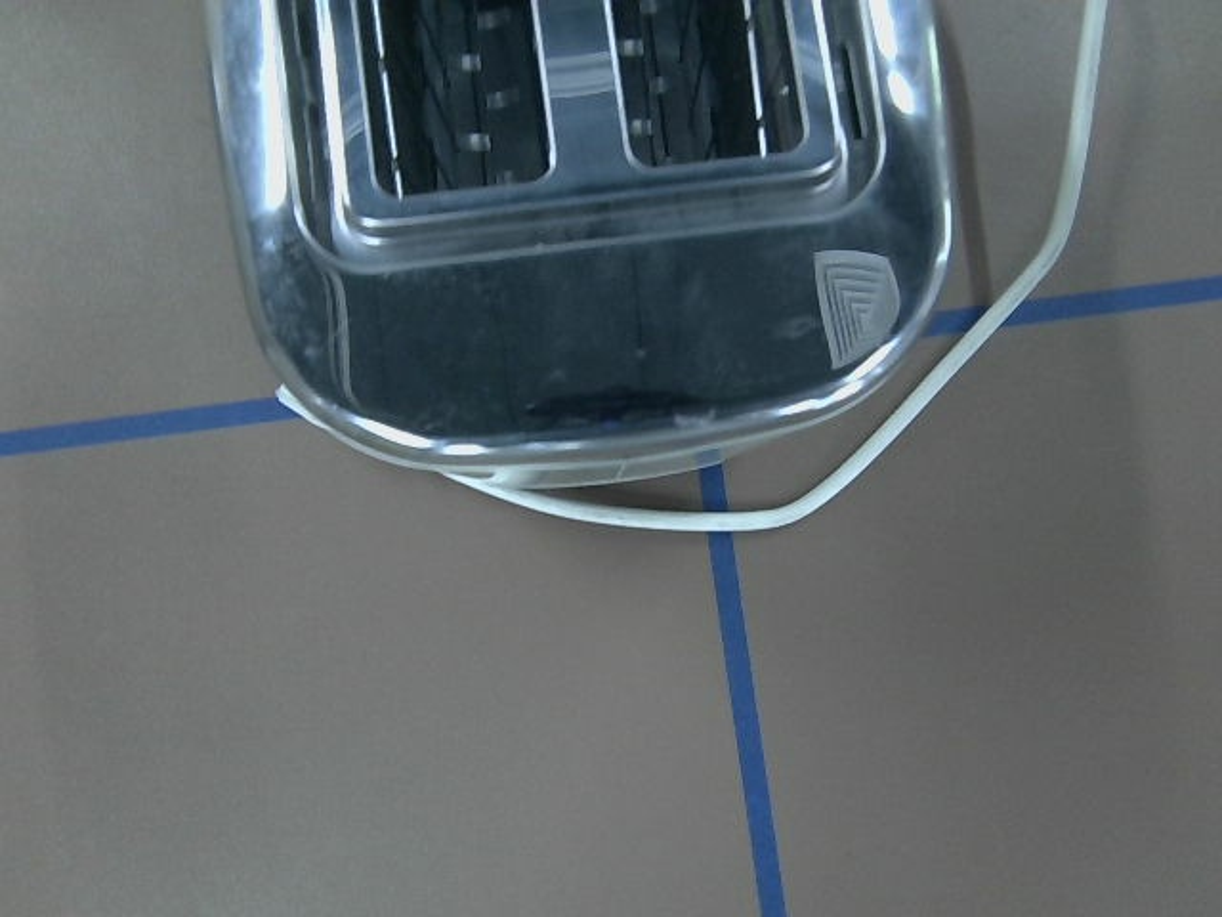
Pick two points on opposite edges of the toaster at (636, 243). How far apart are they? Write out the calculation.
Physical size ≈ 14.7 cm
Opposite edges: (239, 243), (948, 243)
Size in pixels = 948 - 239 = 709 px
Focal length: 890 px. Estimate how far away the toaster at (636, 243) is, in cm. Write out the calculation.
Distance from the camera = focal length · physical size / size in pixels = 890 · 14.7 / 709 = 18.5 cm
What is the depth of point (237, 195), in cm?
18.4
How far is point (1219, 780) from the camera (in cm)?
35.8
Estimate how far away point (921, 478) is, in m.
0.365
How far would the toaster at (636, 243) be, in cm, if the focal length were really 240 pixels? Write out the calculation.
Distance from the camera = focal length · physical size / size in pixels = 240 · 14.7 / 709 = 5.0 cm
